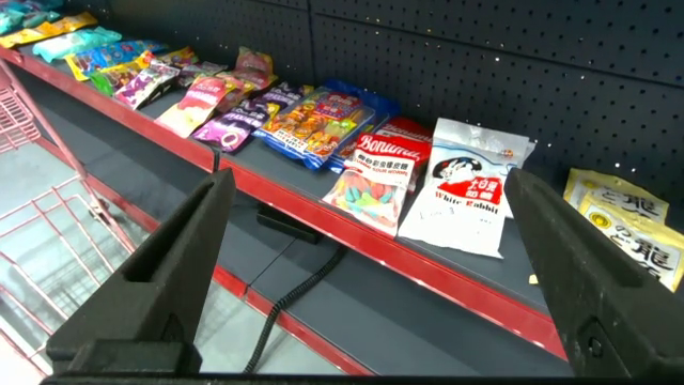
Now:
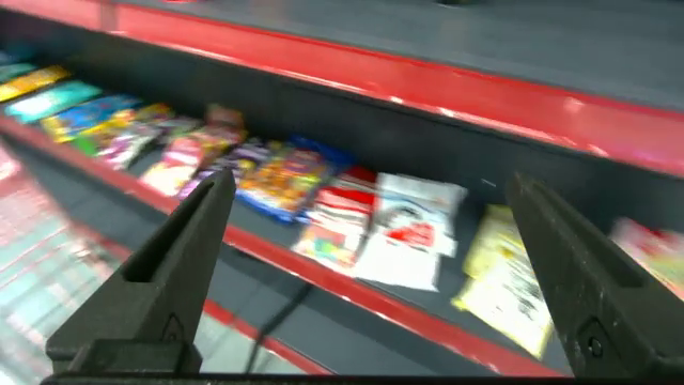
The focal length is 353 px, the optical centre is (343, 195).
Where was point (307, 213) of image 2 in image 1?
[341, 160]
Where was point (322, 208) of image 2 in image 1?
[360, 154]
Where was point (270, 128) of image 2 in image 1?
[304, 75]
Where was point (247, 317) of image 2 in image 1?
[264, 286]
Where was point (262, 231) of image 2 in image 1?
[286, 178]
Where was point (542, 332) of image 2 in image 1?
hidden
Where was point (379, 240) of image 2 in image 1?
[431, 194]
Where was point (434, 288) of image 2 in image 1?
[497, 253]
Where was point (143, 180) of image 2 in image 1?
[160, 120]
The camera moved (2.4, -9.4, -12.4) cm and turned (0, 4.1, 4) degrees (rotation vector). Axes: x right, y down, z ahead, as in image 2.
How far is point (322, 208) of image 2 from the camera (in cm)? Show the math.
Match in image 1: (360, 154)
Lens distortion: small
Corrected for the turn = (360, 154) rotated by (0, -4.1, -4) degrees = (332, 154)
Shift in y = 154 − 208 = -54 px
Pixels from centre = 154 − 195 = -41 px
Depth = (focal length × move down − pixels from centre × move ahead) ÷ shift = (353 × (-9.4) − (-41) × (-12.4)) ÷ (-54) = (-3318.2 − 508.4) ÷ (-54) = -3826.6 ÷ (-54) = 70.9 cm
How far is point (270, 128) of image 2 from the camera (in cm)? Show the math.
Match in image 1: (304, 75)
Lens distortion: small
Corrected for the turn = (304, 75) rotated by (0, -4.1, -4) degrees = (270, 78)
Shift in y = 78 − 128 = -50 px
Pixels from centre = 78 − 195 = -117 px
Depth = (focal length × move down − pixels from centre × move ahead) ÷ shift = (353 × (-9.4) − (-117) × (-12.4)) ÷ (-50) = (-3318.2 − 1450.8) ÷ (-50) = -4769 ÷ (-50) = 95.4 cm
